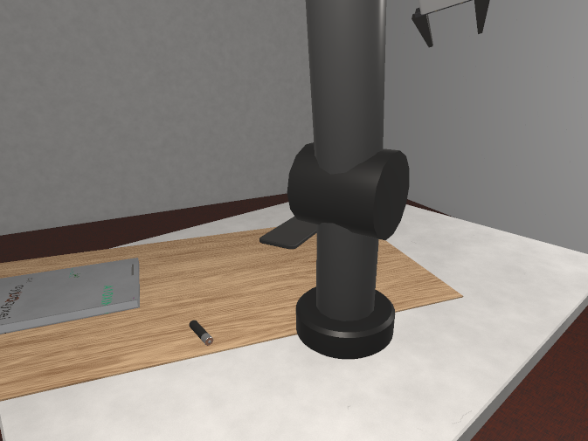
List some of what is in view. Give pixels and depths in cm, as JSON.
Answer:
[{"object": "phone", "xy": [289, 234], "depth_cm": 72.9}, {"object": "book", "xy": [51, 298], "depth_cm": 52.4}, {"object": "battery", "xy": [201, 333], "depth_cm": 45.0}]

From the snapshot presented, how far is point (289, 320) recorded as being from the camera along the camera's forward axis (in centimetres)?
48.7

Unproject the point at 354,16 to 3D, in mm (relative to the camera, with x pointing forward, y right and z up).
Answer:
(310, 47, 157)

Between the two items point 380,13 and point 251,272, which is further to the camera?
point 251,272

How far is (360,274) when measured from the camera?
1.325ft

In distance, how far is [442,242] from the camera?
27.90 inches

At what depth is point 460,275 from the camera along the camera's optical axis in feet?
1.934

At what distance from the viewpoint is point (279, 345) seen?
0.444 meters

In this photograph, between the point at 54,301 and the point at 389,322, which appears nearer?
the point at 389,322

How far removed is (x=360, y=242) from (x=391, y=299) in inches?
6.84

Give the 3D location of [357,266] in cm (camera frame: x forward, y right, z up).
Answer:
(40.0, 6.6, -4.8)

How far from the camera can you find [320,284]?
0.428 metres

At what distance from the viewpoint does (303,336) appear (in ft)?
1.422

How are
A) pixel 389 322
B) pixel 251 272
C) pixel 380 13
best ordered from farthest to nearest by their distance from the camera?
1. pixel 251 272
2. pixel 389 322
3. pixel 380 13

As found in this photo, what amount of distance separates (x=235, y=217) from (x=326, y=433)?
579 mm

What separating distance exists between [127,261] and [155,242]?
112mm

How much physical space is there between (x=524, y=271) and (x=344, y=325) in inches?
14.07

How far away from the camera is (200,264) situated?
639mm
